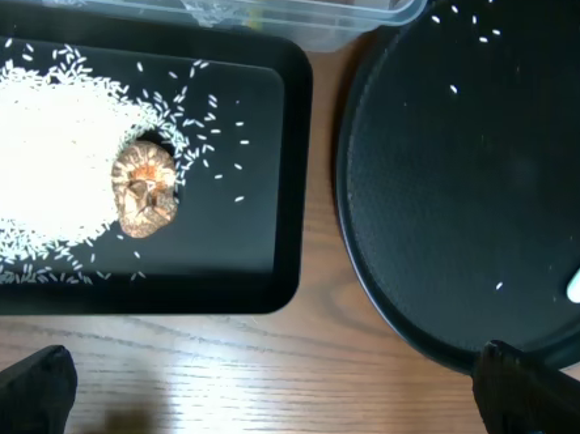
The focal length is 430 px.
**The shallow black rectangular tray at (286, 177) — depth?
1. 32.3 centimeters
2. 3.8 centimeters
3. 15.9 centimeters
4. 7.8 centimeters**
1

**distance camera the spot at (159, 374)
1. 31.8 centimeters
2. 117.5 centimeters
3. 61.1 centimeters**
1

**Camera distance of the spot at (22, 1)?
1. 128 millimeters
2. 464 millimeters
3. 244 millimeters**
3

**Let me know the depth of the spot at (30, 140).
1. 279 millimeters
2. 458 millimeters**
1

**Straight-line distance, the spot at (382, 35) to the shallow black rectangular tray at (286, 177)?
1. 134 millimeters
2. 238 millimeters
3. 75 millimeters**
1

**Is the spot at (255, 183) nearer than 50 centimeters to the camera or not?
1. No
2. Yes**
2

